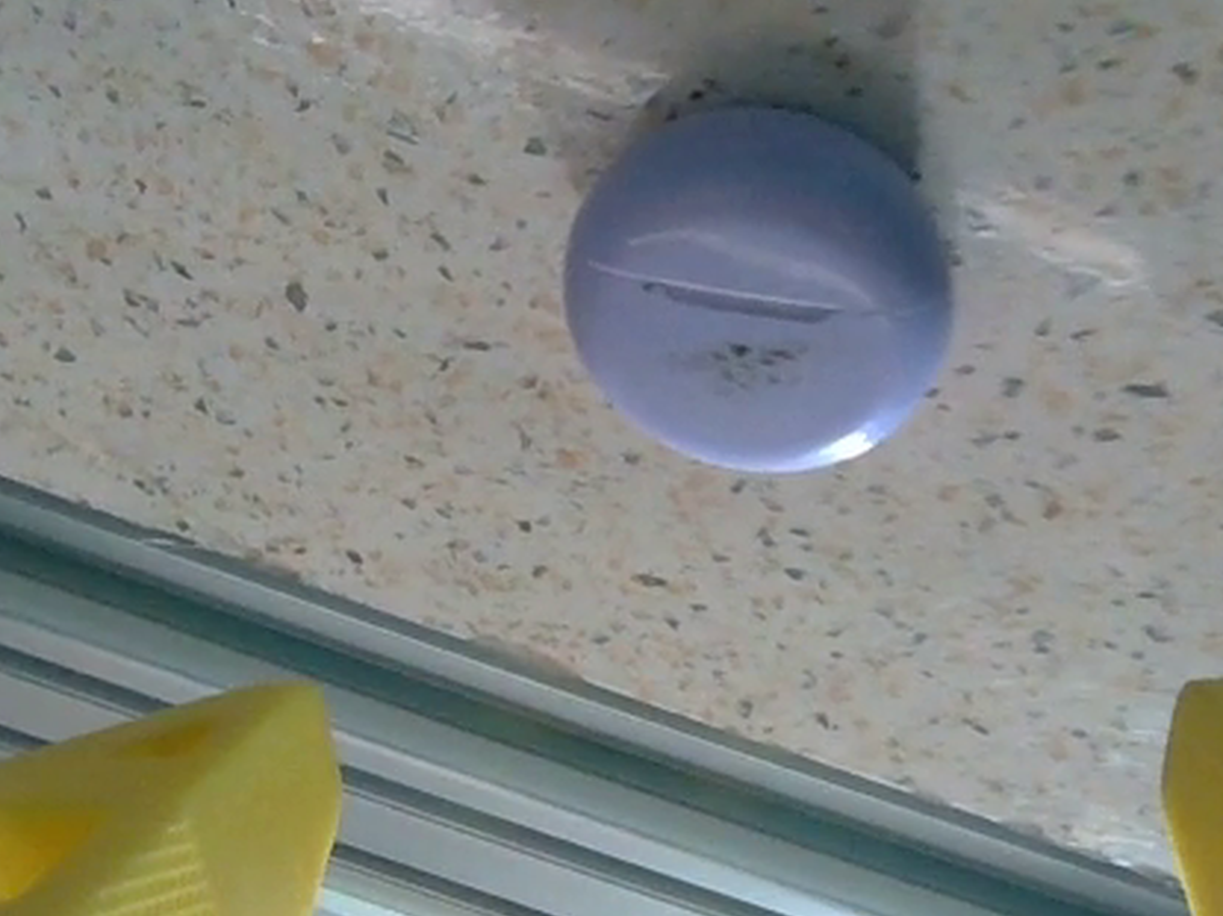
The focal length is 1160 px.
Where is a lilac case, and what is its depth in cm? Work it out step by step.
Pixel: (758, 290)
Edges: (564, 288), (950, 288)
Span in pixels = 950 - 564 = 386 px
True span ~ 4.7 cm
Distance from the camera = focal length * true span / span in pixels = 1160 * 4.7 / 386 = 14.1 cm
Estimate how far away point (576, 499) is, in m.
0.186
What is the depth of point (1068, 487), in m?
0.168
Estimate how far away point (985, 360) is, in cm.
15.9
